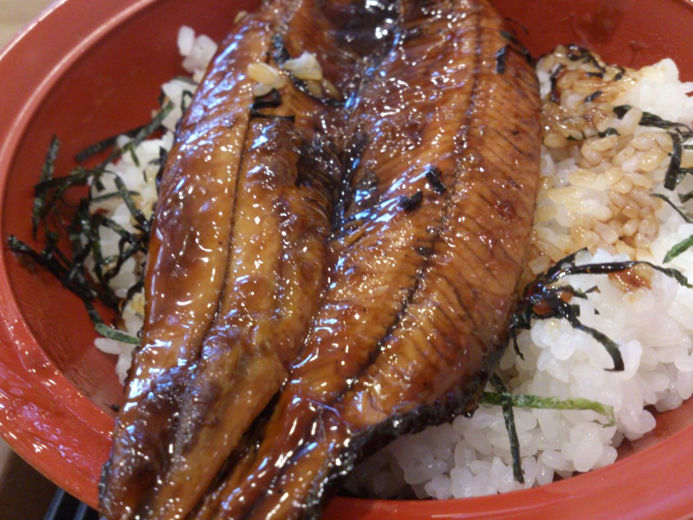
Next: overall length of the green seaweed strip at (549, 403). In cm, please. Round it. 3 cm
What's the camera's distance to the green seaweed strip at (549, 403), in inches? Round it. 7 in
